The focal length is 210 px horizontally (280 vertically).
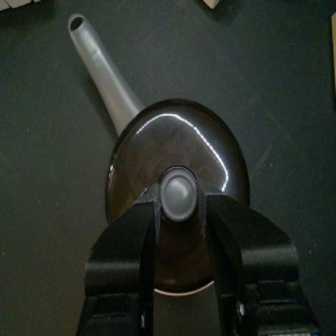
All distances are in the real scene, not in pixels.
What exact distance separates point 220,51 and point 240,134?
0.064 m

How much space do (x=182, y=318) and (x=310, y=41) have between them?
22.8 cm

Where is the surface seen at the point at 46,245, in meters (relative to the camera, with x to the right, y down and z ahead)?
(-0.111, 0.053, 0.187)

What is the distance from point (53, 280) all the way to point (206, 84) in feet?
0.642

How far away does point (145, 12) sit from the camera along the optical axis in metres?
0.206

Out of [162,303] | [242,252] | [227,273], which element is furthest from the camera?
[162,303]

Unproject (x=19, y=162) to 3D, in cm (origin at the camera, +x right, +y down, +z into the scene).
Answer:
(-14.2, -0.5, 19.6)

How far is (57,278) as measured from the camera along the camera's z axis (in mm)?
184

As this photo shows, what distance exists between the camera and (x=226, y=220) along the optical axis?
3.52 inches

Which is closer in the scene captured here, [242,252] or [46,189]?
[242,252]

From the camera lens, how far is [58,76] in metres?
0.203

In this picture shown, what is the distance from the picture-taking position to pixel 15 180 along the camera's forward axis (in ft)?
0.636

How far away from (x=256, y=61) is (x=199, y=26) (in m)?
0.060

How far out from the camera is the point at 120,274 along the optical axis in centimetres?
7.1

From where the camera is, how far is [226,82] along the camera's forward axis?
196 mm

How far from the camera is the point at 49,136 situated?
197 mm
